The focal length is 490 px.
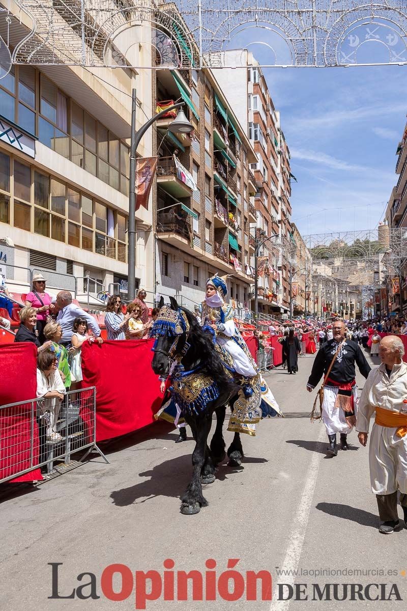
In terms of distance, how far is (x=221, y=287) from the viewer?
6.16 meters

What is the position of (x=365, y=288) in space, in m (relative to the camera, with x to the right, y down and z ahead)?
(26.40, -2.69, 79.06)

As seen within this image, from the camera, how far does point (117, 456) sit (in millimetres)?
7223

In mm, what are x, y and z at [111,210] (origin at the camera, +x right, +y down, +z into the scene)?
(-4071, -4207, 21516)

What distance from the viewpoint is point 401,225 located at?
6688 centimetres

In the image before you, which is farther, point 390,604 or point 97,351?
point 97,351

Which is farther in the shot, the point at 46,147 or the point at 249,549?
the point at 46,147

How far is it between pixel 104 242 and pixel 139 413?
1372cm

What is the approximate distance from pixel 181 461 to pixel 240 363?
1775mm

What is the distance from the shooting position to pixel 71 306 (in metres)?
7.79

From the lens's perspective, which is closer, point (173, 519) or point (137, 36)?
point (173, 519)

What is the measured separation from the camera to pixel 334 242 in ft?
123

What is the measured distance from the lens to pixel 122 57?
11.5m

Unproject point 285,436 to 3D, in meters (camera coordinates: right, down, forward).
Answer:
(1.40, 2.24, 8.30)

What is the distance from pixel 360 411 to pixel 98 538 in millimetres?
2709

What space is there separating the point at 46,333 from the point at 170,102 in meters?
23.1

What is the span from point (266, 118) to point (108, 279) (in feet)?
155

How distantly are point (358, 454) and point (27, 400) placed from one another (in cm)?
468

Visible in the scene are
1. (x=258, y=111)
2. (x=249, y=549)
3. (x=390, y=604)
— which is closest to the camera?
(x=390, y=604)

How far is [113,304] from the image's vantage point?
29.8 feet

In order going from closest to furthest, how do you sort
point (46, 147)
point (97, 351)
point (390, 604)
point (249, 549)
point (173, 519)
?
1. point (390, 604)
2. point (249, 549)
3. point (173, 519)
4. point (97, 351)
5. point (46, 147)

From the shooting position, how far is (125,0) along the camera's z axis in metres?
11.8

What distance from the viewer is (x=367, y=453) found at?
7129mm
